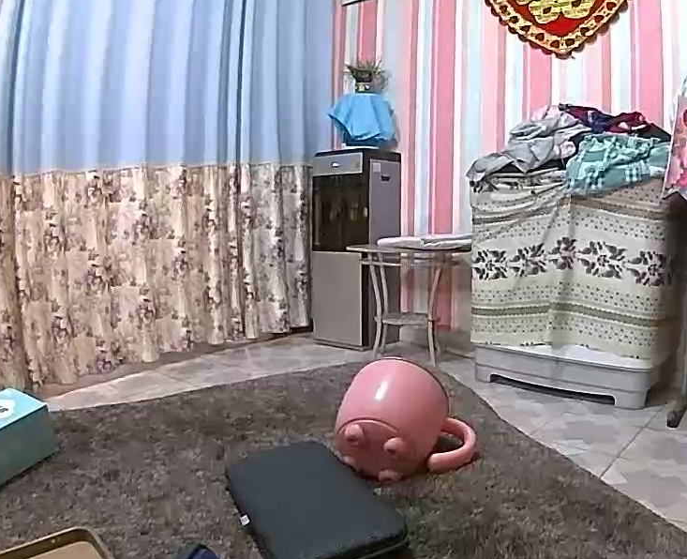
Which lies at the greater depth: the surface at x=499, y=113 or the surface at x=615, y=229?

The surface at x=499, y=113.

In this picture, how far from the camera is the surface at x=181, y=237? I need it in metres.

About 2.76 metres.

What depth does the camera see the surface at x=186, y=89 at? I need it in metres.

About 2.68 metres.

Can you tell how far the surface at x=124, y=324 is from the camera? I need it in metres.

About 2.58 metres.

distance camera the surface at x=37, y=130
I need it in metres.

About 2.17 metres.

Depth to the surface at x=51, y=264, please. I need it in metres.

About 2.29 metres.

